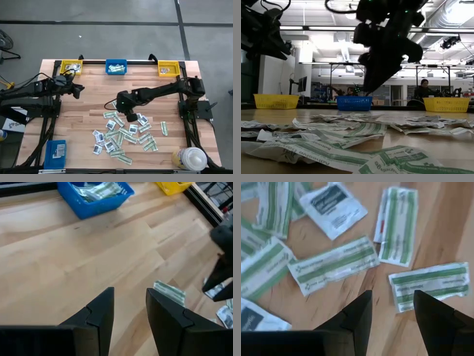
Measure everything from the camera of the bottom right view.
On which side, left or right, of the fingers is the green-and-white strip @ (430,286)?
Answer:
Going by the photo, right.
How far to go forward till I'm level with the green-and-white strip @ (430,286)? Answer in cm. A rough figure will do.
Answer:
Around 6 centimetres forward.
